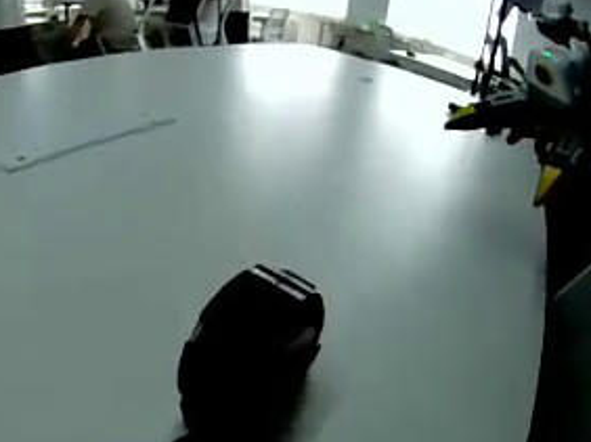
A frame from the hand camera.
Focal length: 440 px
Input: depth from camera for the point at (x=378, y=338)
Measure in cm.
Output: 32.3 centimetres from the camera.
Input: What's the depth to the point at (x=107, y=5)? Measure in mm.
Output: 2865 millimetres from the camera.
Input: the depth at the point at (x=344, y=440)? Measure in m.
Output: I'd estimate 0.238 metres.
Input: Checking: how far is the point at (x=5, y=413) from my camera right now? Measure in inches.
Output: Somewhere near 7.7 inches.
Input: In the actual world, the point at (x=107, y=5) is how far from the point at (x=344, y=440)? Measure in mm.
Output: Best guess: 3457 millimetres.
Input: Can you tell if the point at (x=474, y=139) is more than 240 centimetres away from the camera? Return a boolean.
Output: false
